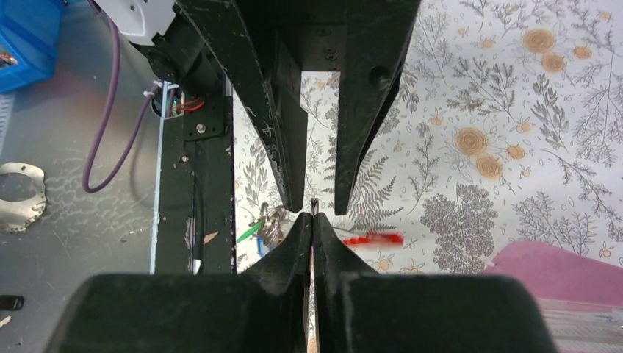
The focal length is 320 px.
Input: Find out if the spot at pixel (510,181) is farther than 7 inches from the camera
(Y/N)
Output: Y
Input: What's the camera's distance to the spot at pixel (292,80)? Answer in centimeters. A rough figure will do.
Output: Roughly 15 centimeters from the viewpoint.
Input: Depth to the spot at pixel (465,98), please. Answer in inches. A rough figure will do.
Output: About 17 inches from the camera.
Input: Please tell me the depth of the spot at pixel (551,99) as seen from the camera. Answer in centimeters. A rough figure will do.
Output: The depth is 42 centimeters.
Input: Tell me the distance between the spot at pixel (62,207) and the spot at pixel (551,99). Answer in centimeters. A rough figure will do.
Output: I get 75 centimeters.
